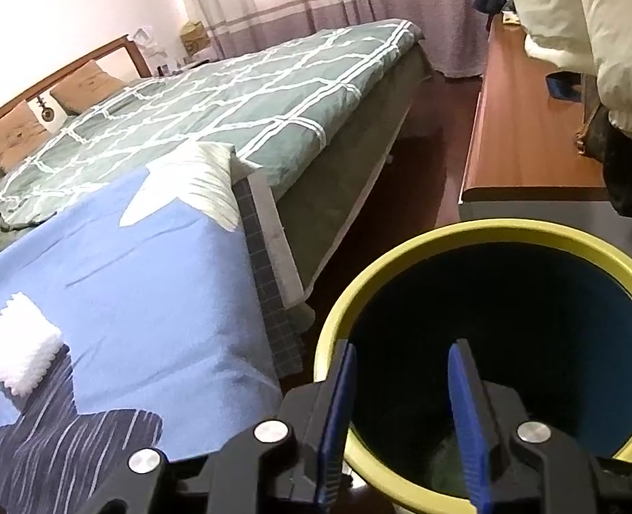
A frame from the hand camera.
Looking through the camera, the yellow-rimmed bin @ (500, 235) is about 31 cm away.
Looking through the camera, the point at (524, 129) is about 69 cm away.
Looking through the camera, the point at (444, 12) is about 239 cm away.
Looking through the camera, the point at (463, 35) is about 243 cm away.
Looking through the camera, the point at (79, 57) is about 246 cm away.
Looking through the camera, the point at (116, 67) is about 271 cm away.
